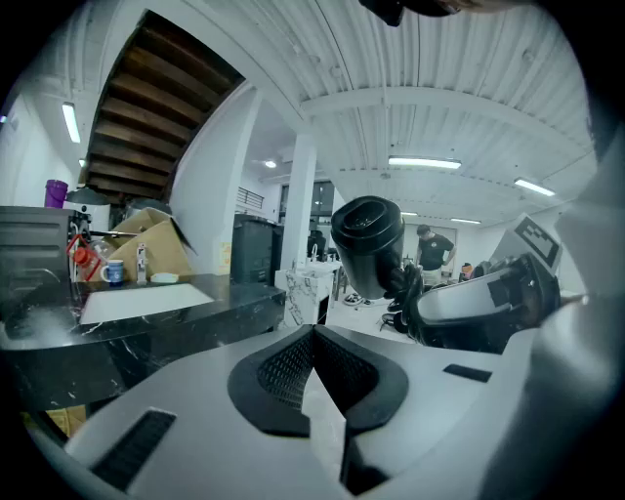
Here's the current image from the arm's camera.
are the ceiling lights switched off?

No, they're on.

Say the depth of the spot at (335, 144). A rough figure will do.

2.2 meters

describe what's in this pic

A fisheye view from a gripper in a white-walled workshop, with a dark marbled counter holding a mug and cardboard box on the left, a wooden staircase above, black equipment on the right and a person standing in the background.

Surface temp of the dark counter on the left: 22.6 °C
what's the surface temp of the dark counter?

The dark counter's surface is at 22.6 °C.

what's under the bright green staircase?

The staircase is brown, not green.

